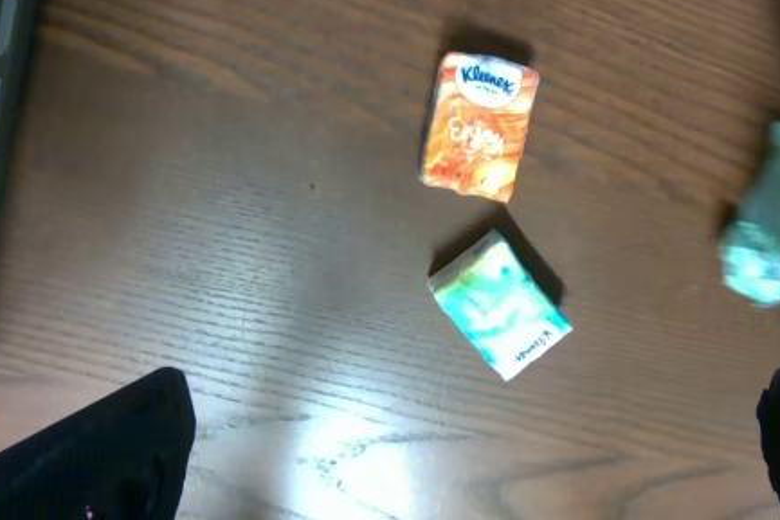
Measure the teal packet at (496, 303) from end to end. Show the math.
Real size: about 7.7 cm
Edges: (459, 255), (538, 358)
Apparent size = sqrt((538 - 459)^2 + (358 - 255)^2) = 130 px
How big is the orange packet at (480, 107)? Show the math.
Real size: about 7.4 cm
Edges: (461, 193), (492, 58)
Apparent size = sqrt((492 - 461)^2 + (193 - 58)^2) = 139 px
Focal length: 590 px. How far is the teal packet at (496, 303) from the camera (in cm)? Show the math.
Depth = focal length * real size / apparent size = 590 * 7.7 / 130 = 34.9 cm
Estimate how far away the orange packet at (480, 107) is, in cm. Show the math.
Depth = focal length * real size / apparent size = 590 * 7.4 / 139 = 31.4 cm
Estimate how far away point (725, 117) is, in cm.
37.5
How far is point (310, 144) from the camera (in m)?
0.329
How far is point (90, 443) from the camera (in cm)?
7.5
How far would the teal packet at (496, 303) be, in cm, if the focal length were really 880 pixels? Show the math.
Depth = focal length * real size / apparent size = 880 * 7.7 / 130 = 52.1 cm
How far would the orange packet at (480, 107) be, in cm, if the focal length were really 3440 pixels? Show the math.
Depth = focal length * real size / apparent size = 3440 * 7.4 / 139 = 183.1 cm
